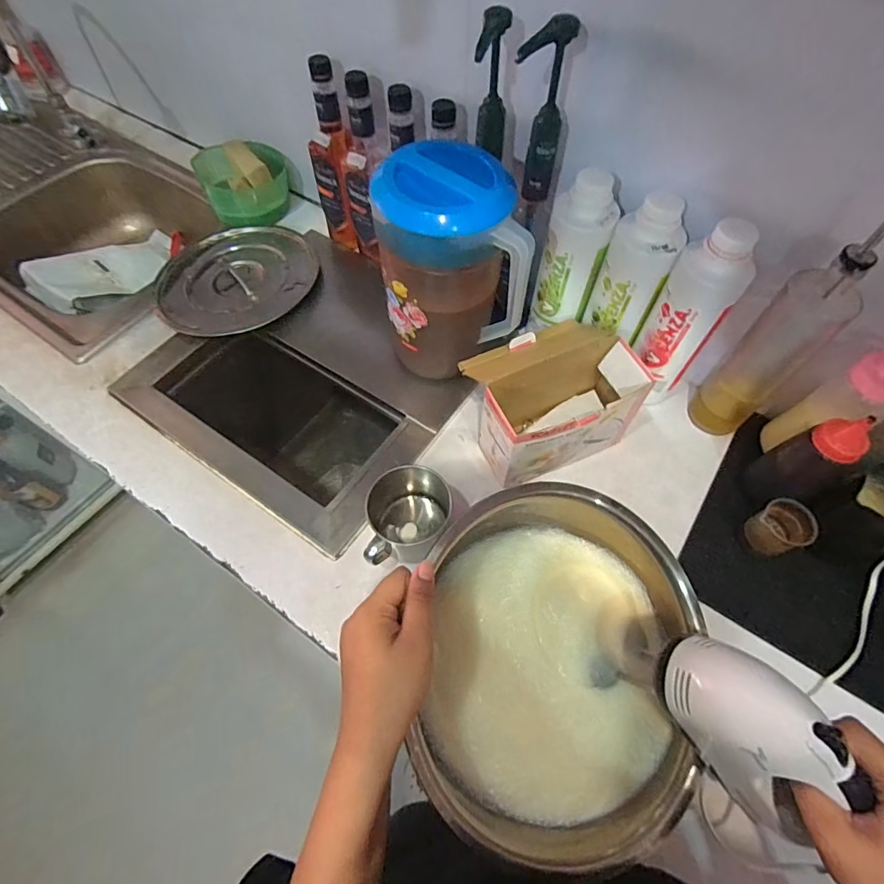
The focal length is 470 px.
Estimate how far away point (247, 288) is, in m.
0.766
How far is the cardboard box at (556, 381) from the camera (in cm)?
61.7
